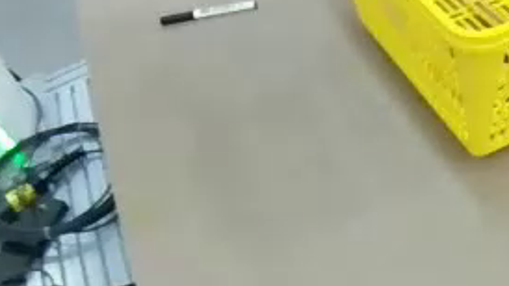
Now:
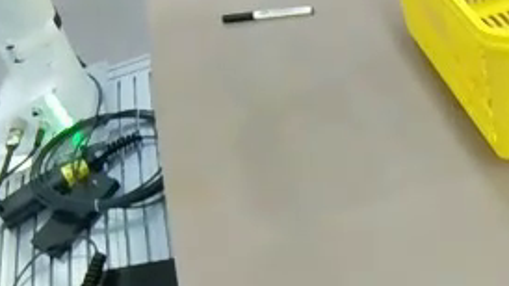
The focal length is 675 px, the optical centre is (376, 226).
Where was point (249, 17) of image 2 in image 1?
[189, 17]
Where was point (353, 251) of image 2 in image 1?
[328, 271]
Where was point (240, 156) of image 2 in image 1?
[195, 174]
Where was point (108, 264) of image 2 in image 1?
out of view
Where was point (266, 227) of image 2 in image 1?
[232, 251]
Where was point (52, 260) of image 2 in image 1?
out of view
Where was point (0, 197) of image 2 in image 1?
out of view
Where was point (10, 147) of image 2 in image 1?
out of view
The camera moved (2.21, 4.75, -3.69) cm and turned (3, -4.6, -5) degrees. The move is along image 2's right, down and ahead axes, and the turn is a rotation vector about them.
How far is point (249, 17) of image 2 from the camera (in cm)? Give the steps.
In image 1: (189, 17)
Lens distortion: too large to triangulate
Depth by eye ≈ 94.8 cm
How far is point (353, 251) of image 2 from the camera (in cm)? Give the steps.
In image 1: (328, 271)
Lens distortion: small
Corrected for the turn = (328, 271) rotated by (-3, 4.6, 5) degrees = (377, 304)
Parallax in y = 304 - 251 = 53 px
Pixels from centre = 304 - 226 = 78 px
Depth = (focal length × move down - pixels from centre × move ahead) / parallax = (675 × 4.75 - 78 × (-3.69)) / 53 = (3206.25 - (-287.82)) / 53 = 3494.07 / 53 = 65.9 cm
